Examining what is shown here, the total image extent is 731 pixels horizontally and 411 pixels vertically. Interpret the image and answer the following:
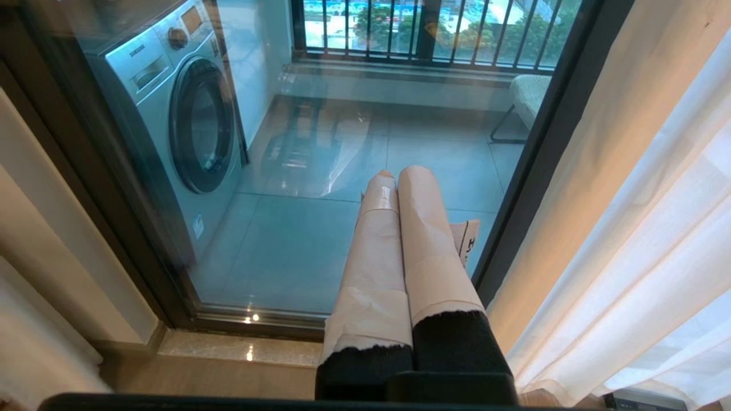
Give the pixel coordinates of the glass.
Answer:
(297, 245)

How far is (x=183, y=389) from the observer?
3.813 feet

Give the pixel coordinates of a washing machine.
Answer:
[183,113]

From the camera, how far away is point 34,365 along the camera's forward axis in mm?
895

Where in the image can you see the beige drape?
(599,171)

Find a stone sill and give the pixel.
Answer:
[228, 348]

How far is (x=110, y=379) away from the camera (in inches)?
45.95
